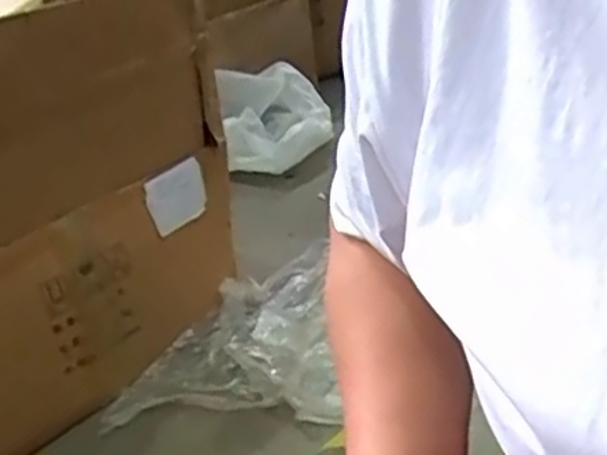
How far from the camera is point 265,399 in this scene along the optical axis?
3.679ft

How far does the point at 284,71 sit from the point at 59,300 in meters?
1.015

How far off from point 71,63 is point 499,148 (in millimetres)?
807

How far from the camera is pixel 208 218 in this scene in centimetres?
123.7

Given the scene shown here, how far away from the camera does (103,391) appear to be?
1.140 m

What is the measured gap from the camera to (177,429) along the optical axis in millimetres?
1093

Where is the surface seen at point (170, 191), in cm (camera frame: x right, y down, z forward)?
(-18.7, -5.1, 116.0)

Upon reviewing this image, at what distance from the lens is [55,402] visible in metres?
1.074

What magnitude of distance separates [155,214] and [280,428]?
337 millimetres

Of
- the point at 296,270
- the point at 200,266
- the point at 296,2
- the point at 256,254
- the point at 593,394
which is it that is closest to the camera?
the point at 593,394

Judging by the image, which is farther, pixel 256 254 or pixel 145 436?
pixel 256 254

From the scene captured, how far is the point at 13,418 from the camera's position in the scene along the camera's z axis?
1.038 metres

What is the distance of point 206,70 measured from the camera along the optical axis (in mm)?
1184

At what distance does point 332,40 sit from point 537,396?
6.571 ft

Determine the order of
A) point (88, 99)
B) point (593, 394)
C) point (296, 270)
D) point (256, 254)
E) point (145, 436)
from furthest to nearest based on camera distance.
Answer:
point (256, 254) > point (296, 270) > point (145, 436) > point (88, 99) > point (593, 394)

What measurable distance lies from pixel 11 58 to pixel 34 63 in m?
0.034

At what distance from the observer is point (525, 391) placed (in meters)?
0.215

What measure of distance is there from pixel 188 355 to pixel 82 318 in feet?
0.654

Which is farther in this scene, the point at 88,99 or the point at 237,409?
the point at 237,409

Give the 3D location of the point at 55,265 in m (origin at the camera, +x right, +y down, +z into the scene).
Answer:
(-0.311, 0.047, 1.036)

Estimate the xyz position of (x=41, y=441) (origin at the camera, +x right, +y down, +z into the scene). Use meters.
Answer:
(-0.341, 0.280, 1.079)

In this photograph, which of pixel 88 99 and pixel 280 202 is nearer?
pixel 88 99

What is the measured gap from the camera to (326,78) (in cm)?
220.3
